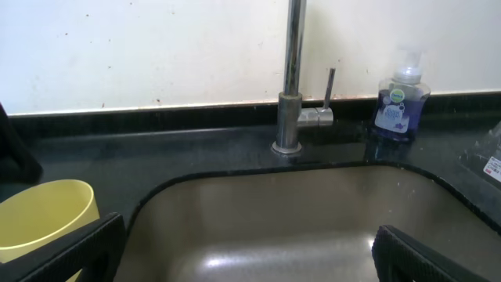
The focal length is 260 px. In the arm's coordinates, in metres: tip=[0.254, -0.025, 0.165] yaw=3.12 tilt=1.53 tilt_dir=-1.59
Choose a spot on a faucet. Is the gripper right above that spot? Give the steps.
Faucet: pixel (296, 117)
Where the gripper would land: below the picture
Offset right in the picture: about 0.061 m
Offset up in the picture: about 0.311 m
Picture right, in the arm's axes = (cos(yaw), sin(yaw)) = (cos(3.12), sin(3.12)) = (-1.000, 0.022)
Picture up, in the arm's axes = (-sin(yaw), cos(yaw)) = (-0.022, -1.000)
Move = offset right * picture right + offset up * picture up = 0.061 * (-1.000, 0.022) + 0.311 * (-0.022, -1.000) = (-0.068, -0.310) m
New position = tip + move = (0.254, -0.025) + (-0.068, -0.310) = (0.186, -0.335) m
Distance to move = sqrt((-0.068)^2 + (-0.310)^2) = 0.317 m
Lined up (within 0.02 m)? 0.317 >= 0.02, so no
